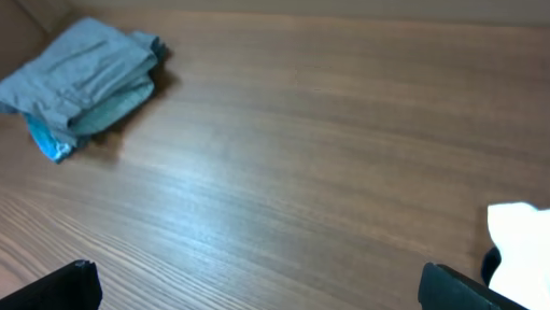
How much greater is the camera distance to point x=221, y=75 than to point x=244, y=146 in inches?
~3.7 inches
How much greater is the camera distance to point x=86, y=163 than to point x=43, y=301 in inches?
~21.2 inches
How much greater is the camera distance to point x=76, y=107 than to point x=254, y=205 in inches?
~3.0 inches
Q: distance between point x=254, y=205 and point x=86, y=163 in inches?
~13.2 inches
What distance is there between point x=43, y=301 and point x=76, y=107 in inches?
~22.9 inches
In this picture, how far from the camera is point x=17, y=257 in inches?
~21.3 inches
